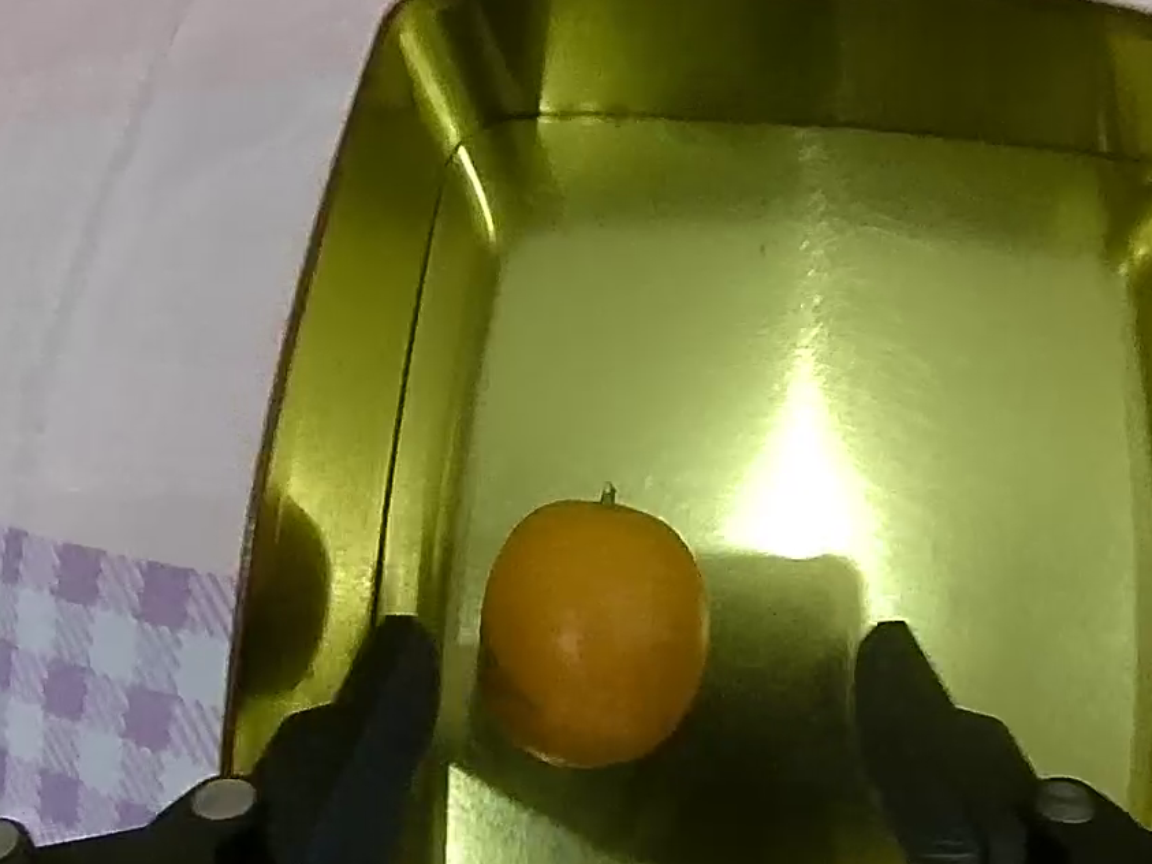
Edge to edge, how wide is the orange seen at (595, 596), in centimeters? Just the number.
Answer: 3.4
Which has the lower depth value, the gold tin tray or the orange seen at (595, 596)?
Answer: orange
